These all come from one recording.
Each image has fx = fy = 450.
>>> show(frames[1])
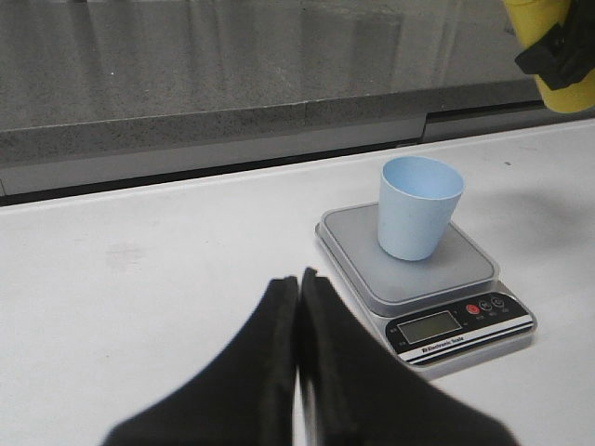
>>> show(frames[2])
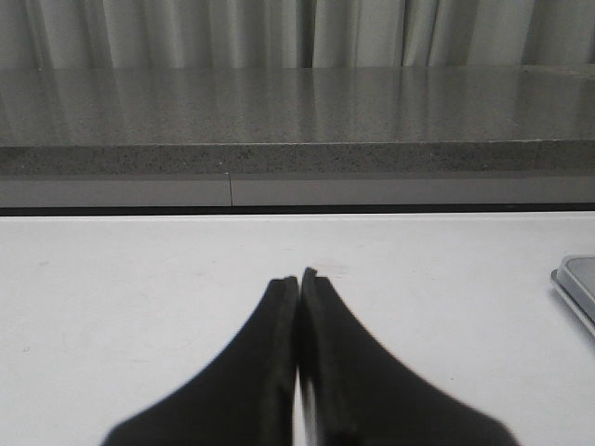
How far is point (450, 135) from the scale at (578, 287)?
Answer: 0.246 m
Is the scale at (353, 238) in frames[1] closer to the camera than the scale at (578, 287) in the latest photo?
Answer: No
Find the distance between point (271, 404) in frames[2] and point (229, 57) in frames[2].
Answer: 1.173 m
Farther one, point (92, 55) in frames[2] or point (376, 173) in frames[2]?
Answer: Point (92, 55) in frames[2]
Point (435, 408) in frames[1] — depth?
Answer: 0.063 m
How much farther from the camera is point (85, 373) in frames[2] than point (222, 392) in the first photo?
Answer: 0.277 m
